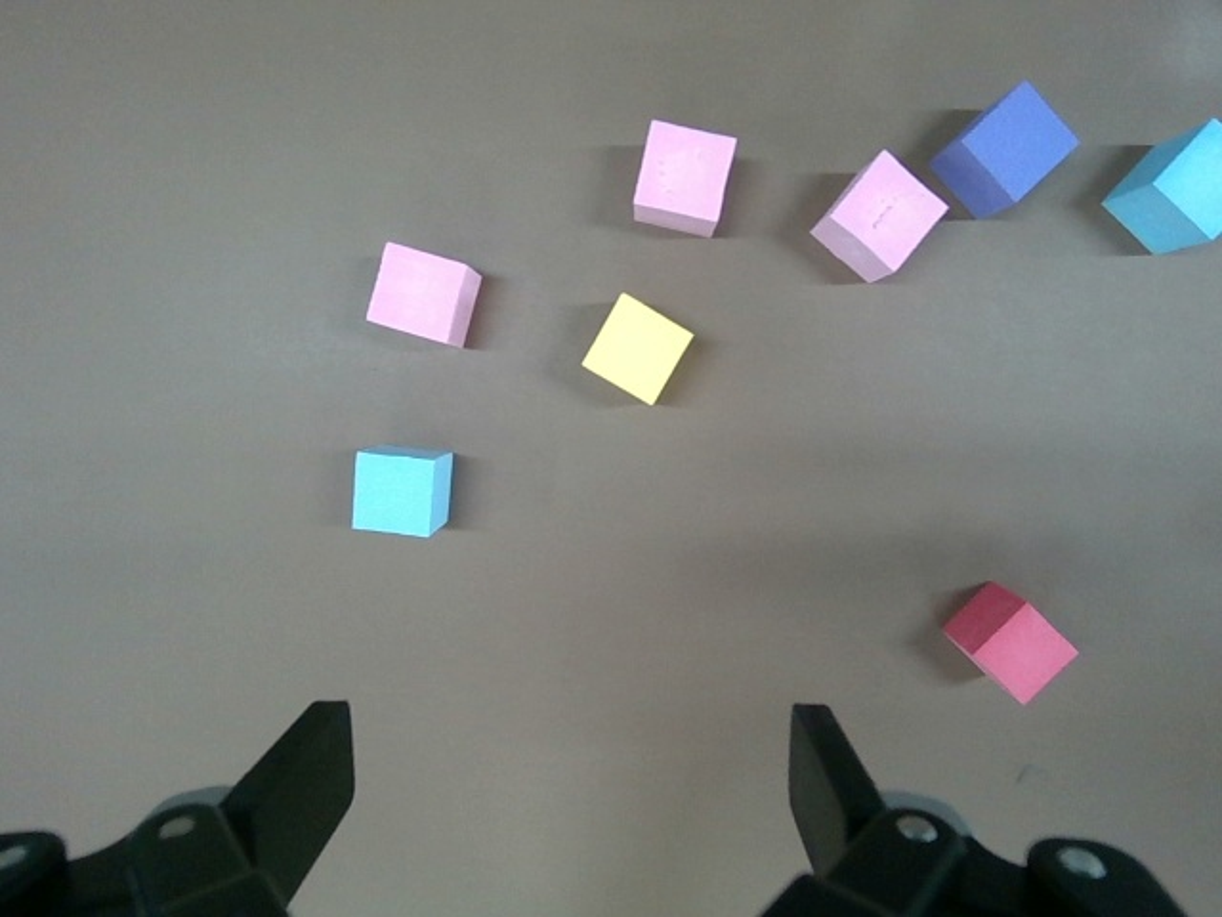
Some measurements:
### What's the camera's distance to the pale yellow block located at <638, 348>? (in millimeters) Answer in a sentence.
The estimated depth of the pale yellow block located at <638, 348> from the camera is 542 mm.

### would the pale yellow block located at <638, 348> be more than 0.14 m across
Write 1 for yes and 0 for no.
0

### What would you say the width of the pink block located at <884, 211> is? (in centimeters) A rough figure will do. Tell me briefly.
The pink block located at <884, 211> is roughly 7 cm across.

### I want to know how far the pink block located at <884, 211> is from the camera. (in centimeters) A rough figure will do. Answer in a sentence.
Along the camera's viewing axis, the pink block located at <884, 211> is 53 cm out.

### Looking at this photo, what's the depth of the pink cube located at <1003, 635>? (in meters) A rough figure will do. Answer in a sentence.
The camera is separated from the pink cube located at <1003, 635> by 0.57 m.

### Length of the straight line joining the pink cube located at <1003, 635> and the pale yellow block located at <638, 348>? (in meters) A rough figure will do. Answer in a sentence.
Measured in 3D, the distance from the pink cube located at <1003, 635> to the pale yellow block located at <638, 348> is 0.36 m.

